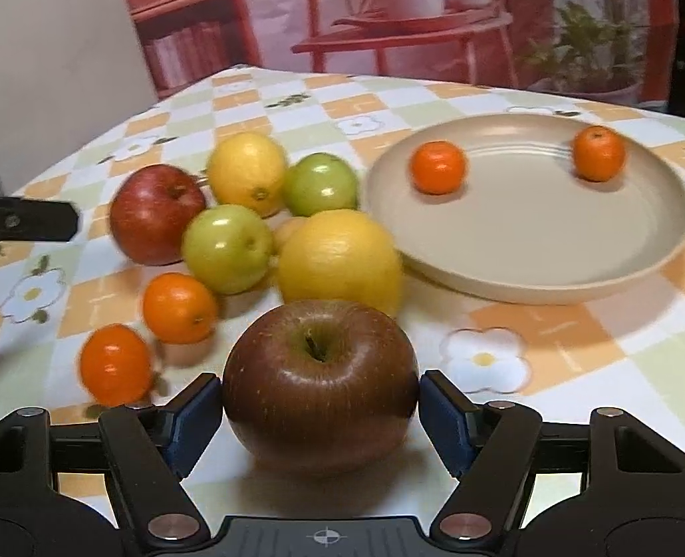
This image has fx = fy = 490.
the spot at pixel (x=8, y=363) distance from viewpoint = 25 cm.
the spot at pixel (x=418, y=490) observed depth = 17 cm.
point-to-point distance the spot at pixel (x=319, y=266)–the spot at pixel (x=82, y=80) = 120 cm.
the spot at pixel (x=672, y=24) camera range = 93 cm.
the spot at pixel (x=319, y=266) camera range = 20 cm.
the spot at pixel (x=82, y=80) behind the spot at pixel (x=156, y=9) (depth) = 31 cm.
the spot at pixel (x=30, y=482) range from camera = 6 cm.
